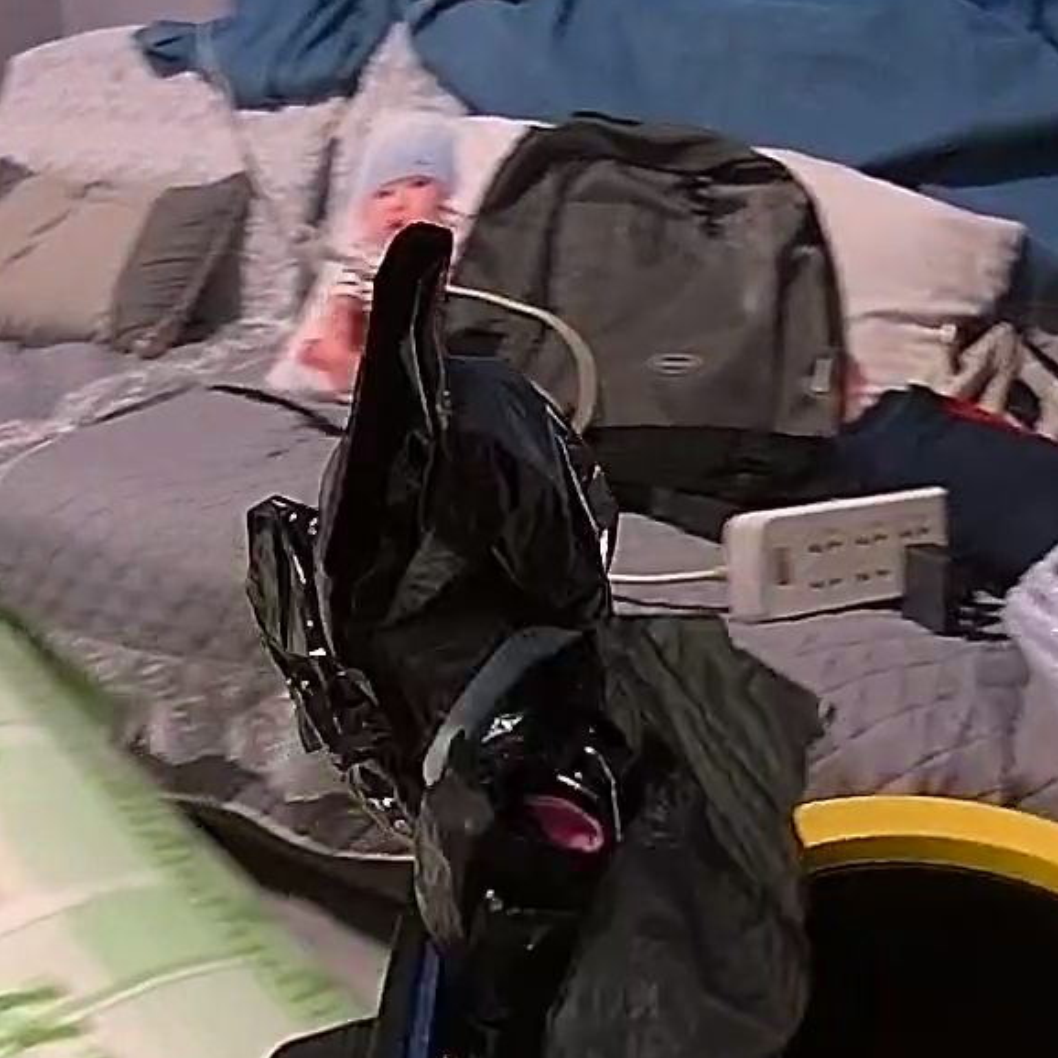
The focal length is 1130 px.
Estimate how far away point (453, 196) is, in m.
1.193
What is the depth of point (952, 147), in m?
1.090
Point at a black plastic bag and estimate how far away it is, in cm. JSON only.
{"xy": [590, 775], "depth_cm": 9.9}
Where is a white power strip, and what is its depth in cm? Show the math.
Location: (793, 561)
Opposite edges: (830, 500), (845, 609)
Size in pixels = √((845 − 830)² + (609 − 500)²) = 110 px
Physical size ≈ 8.1 cm
Distance = focal length × physical size ÷ size in pixels = 1130 × 8.1 ÷ 110 = 83.2 cm
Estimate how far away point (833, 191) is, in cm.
104.9
